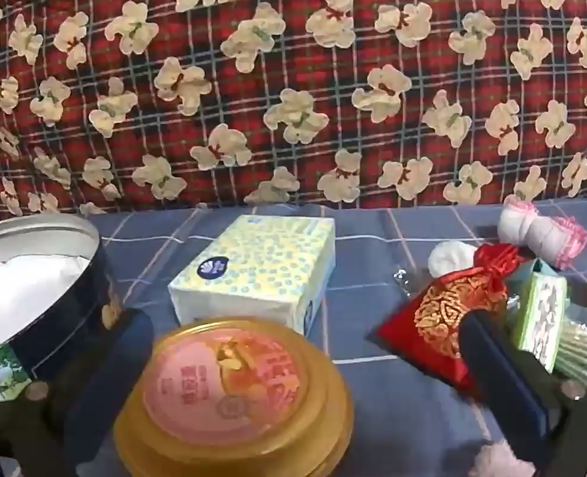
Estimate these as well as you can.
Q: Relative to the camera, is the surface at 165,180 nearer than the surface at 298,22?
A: no
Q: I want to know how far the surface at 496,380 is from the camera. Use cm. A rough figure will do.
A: 8 cm
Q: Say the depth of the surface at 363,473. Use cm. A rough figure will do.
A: 16 cm
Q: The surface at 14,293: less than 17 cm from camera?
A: no
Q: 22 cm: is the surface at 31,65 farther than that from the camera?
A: yes
